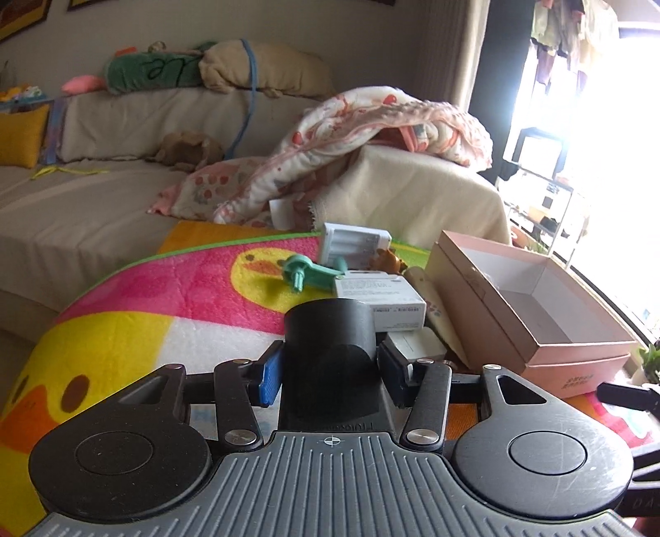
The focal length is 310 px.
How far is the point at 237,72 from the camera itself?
80.3cm

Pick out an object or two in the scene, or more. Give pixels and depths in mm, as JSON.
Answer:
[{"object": "empty pink cardboard box", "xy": [532, 302], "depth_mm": 374}, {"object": "matte black cylinder", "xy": [330, 326], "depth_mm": 118}]

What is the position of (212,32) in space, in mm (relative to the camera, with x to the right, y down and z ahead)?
(-465, -940, 870)

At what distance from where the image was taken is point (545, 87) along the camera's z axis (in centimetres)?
178.0

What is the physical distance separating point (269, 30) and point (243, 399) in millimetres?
1292

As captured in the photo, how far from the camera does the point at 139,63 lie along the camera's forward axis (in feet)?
2.365

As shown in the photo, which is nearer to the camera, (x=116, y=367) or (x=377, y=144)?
(x=116, y=367)

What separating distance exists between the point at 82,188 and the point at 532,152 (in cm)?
335.0

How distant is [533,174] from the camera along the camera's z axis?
2.022m

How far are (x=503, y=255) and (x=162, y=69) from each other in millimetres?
1100

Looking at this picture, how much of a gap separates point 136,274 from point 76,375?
0.129 metres

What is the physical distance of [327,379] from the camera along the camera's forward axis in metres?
0.107

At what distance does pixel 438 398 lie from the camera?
0.245ft

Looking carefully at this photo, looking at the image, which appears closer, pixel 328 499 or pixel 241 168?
pixel 328 499

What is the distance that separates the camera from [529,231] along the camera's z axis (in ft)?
7.217

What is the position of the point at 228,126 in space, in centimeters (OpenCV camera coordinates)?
(-33.9, -48.5, 90.5)

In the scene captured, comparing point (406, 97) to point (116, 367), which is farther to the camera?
point (406, 97)

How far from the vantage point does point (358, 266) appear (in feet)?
1.129
